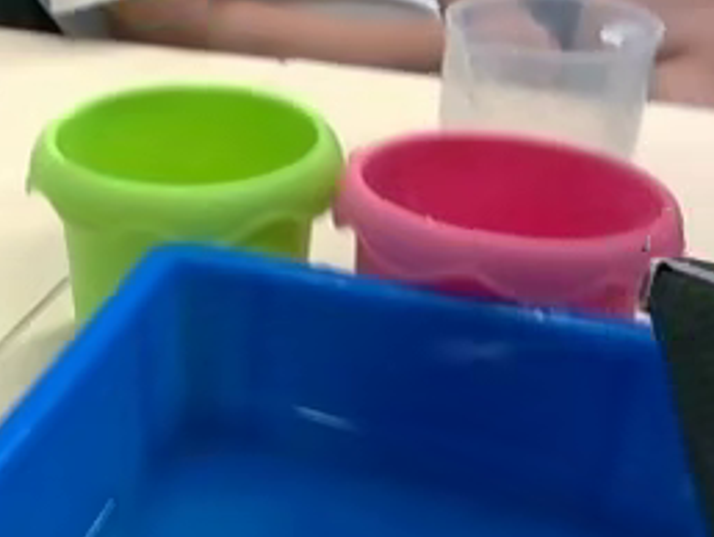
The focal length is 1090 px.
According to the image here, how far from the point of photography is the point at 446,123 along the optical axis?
483mm

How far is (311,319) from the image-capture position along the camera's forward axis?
1.128 feet

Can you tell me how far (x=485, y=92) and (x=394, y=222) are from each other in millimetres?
126

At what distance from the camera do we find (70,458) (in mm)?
285

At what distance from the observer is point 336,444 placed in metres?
0.358

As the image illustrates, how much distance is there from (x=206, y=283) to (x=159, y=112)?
118 millimetres

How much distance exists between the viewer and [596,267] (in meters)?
0.334

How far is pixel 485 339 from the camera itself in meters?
0.332

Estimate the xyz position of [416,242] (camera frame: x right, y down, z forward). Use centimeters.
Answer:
(1.7, -0.8, 33.9)

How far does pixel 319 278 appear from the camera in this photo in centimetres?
34.1

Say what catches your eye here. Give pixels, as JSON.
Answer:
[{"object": "clear cup", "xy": [552, 62]}]

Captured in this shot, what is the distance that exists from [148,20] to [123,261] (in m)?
0.531

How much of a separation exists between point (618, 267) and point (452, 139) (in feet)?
0.323

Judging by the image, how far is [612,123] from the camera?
0.433 m

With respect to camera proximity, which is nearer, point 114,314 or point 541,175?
point 114,314

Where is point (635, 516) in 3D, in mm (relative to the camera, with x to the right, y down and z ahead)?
(82, 75, 336)

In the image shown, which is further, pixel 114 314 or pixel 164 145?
pixel 164 145
